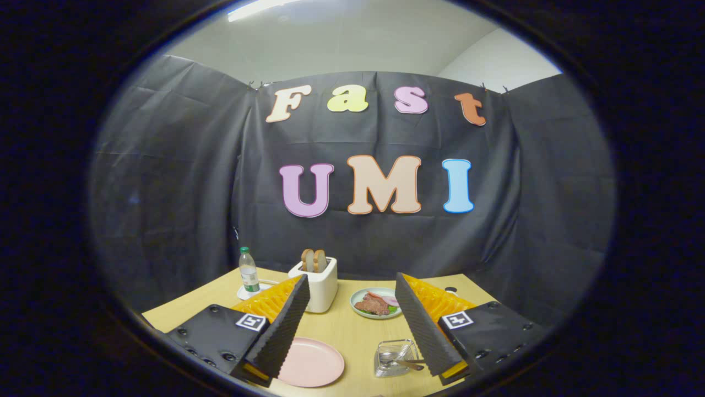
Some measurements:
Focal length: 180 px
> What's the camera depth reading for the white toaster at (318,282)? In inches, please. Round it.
approximately 19 inches
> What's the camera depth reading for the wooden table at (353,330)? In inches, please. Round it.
approximately 16 inches
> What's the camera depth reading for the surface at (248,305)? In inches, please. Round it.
approximately 3 inches
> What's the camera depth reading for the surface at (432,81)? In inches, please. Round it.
approximately 31 inches
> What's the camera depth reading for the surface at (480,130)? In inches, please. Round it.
approximately 30 inches
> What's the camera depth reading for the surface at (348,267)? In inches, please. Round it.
approximately 33 inches
